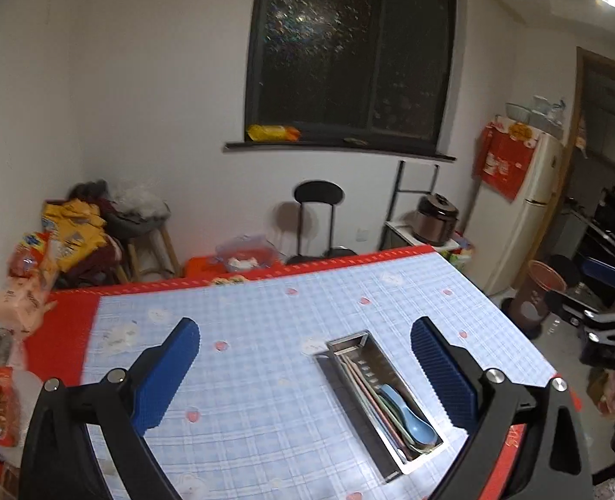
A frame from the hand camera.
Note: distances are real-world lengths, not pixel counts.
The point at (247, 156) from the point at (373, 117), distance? 2.7 feet
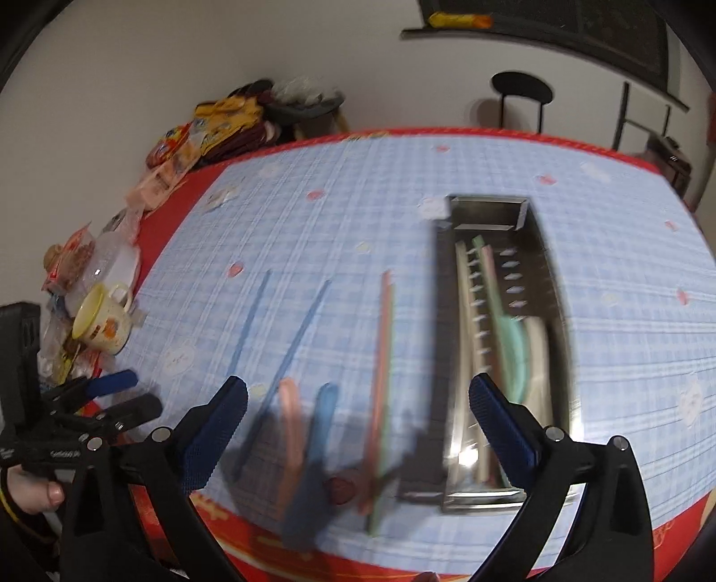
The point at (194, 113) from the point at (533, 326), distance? 3.9 feet
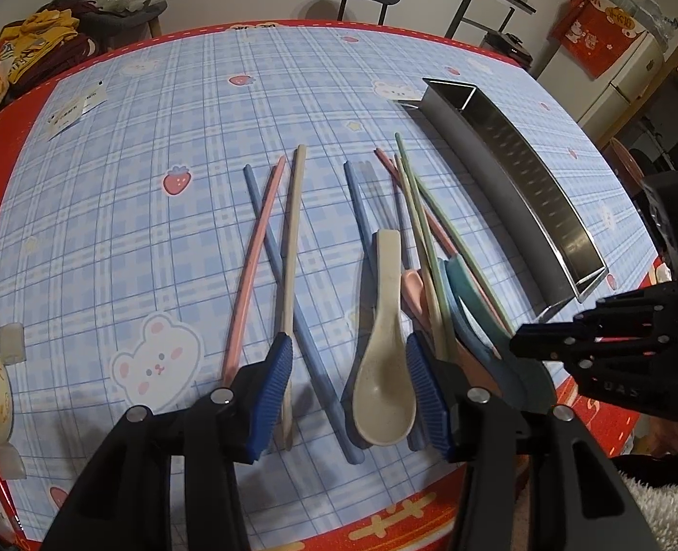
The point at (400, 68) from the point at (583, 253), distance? 1.2 feet
